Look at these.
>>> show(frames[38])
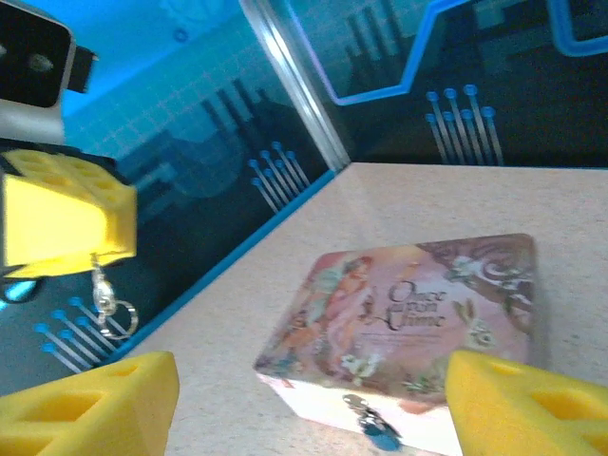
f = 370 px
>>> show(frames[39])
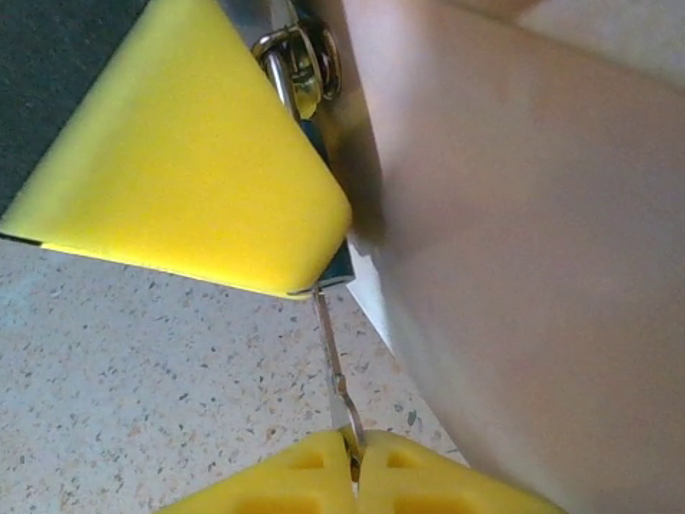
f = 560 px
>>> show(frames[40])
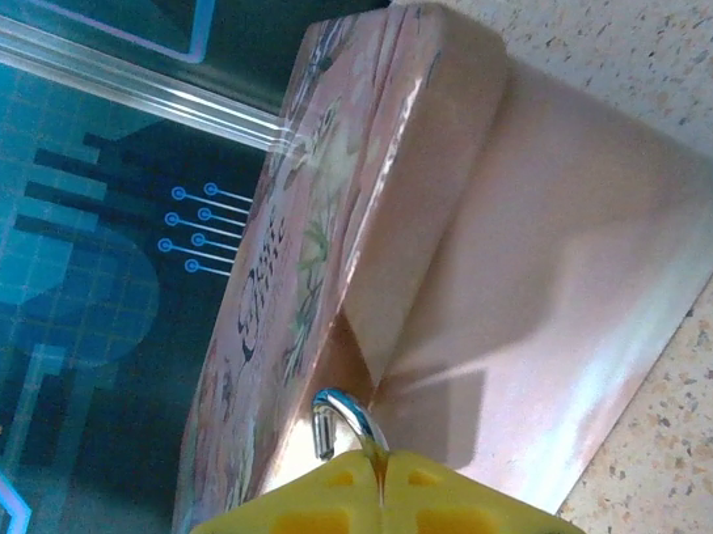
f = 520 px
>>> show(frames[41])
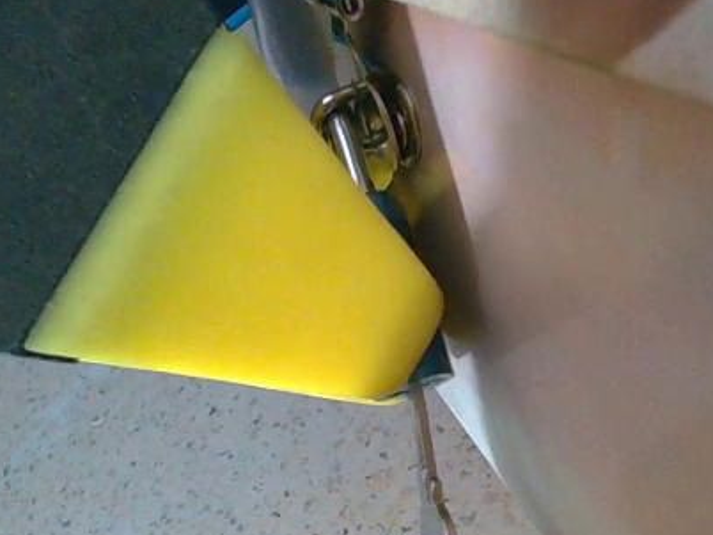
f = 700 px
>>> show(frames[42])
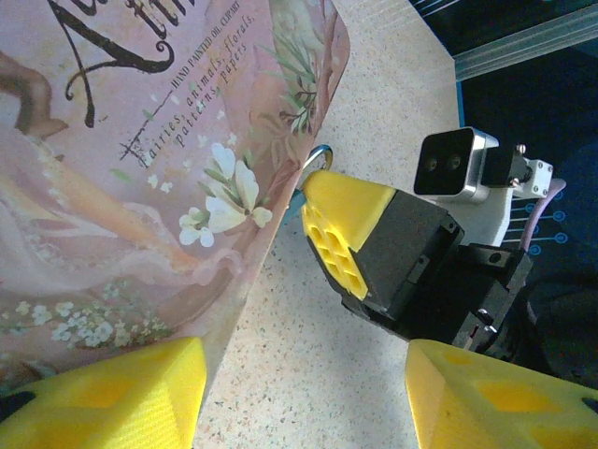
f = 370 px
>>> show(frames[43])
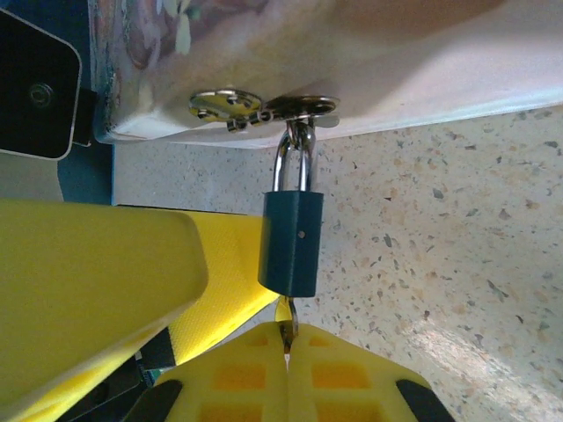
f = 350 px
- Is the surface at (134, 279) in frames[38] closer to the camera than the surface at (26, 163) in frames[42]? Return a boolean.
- false
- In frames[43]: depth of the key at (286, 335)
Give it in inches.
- ~3.3 inches
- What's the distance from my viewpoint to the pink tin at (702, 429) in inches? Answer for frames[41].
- ~2.1 inches
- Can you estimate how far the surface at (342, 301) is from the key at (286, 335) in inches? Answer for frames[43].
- ~2.9 inches
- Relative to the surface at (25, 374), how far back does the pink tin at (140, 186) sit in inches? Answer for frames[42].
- ~0.9 inches
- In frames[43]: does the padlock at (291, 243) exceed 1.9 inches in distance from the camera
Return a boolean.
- true
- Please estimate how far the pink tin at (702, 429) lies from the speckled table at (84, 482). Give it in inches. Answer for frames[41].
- ~11.5 inches
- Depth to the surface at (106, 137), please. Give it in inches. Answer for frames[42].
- ~3.4 inches
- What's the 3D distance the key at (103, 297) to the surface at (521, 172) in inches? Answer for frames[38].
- ~22.9 inches
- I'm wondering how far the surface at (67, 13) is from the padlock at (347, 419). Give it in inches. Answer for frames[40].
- ~26.9 inches
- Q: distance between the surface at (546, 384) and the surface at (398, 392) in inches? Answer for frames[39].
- ~5.0 inches
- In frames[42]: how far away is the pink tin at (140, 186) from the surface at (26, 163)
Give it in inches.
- ~1.0 inches
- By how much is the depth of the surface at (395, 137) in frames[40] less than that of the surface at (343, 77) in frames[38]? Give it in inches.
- 26.9 inches
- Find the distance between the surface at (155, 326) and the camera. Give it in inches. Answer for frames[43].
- ~2.1 inches
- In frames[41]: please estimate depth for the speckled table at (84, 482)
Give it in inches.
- ~11.7 inches
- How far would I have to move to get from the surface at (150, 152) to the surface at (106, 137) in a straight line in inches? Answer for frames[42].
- ~0.5 inches
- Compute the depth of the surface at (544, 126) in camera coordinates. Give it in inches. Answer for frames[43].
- ~3.5 inches
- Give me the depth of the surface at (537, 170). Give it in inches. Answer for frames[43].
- ~3.6 inches
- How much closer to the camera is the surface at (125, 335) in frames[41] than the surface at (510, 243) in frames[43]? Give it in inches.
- 1.2 inches
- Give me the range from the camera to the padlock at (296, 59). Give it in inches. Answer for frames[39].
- ~3.5 inches
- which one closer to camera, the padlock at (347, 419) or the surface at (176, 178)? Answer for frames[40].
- the padlock at (347, 419)
